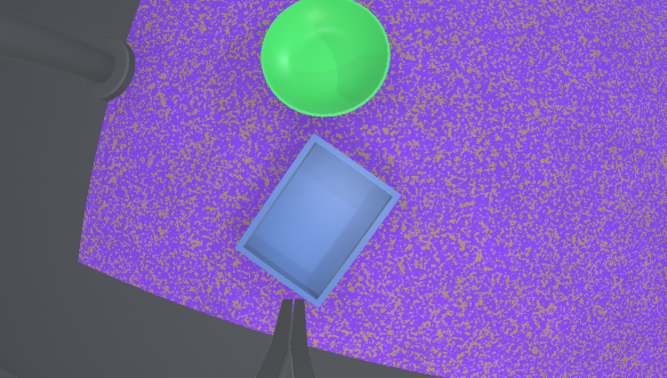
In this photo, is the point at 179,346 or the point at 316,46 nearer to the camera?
the point at 316,46

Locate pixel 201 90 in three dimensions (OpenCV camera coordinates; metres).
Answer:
(-0.167, -0.125, 0.479)

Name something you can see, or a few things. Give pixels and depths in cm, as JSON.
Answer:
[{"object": "tray", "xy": [316, 220], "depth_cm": 47.3}, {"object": "bowl", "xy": [326, 56], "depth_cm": 46.5}]

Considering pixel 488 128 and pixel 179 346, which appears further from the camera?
pixel 179 346

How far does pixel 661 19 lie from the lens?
439mm

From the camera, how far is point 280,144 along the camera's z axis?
1.560 feet

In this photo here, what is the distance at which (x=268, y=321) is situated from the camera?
1.586 ft

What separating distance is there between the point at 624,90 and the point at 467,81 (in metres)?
0.245

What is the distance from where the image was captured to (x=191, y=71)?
0.479 metres

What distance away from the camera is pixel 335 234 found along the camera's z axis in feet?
1.550

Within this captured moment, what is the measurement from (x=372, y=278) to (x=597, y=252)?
12.34 inches

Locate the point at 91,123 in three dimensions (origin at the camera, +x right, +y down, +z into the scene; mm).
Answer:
(-873, -236, 1251)

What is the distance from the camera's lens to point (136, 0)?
4.032ft

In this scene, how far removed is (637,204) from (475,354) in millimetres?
312

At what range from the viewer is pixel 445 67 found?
46.2cm

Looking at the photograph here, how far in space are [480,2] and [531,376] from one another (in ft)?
1.663

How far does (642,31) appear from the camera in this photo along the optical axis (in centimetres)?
44.3
